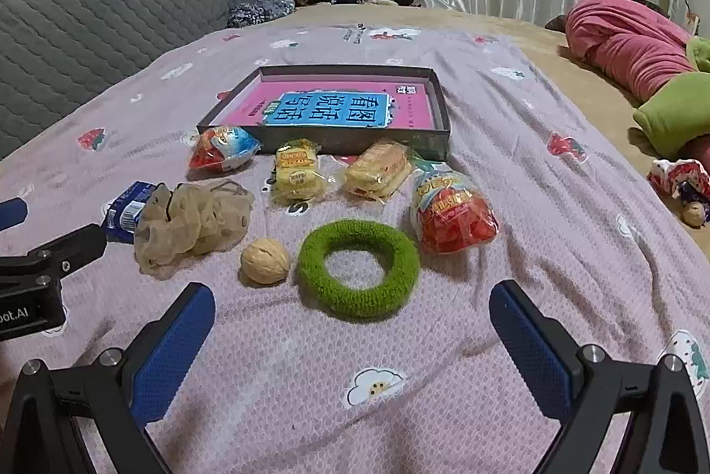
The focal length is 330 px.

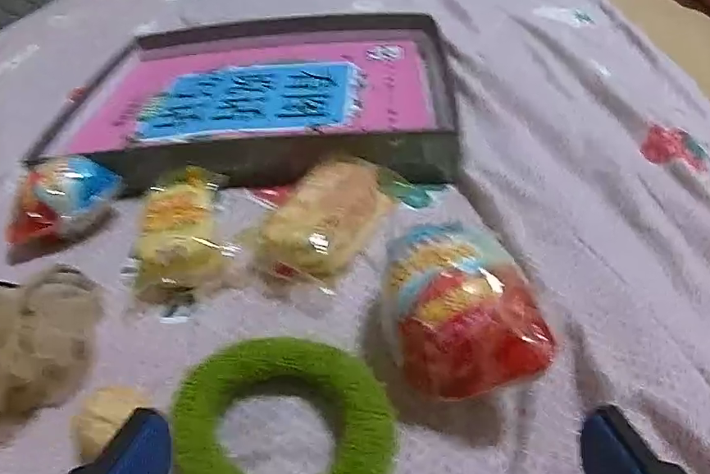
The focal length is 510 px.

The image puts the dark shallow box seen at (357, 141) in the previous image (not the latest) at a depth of 36.4 cm.
